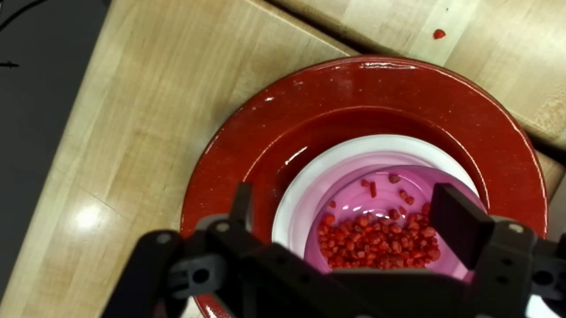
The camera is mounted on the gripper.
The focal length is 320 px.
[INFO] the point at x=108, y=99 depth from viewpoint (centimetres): 23.4
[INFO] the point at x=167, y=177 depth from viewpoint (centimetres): 24.6
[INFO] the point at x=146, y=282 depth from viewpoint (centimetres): 8.6
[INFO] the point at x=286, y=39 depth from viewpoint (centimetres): 22.3
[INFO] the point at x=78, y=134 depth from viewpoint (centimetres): 23.9
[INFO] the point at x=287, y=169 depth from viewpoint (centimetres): 23.6
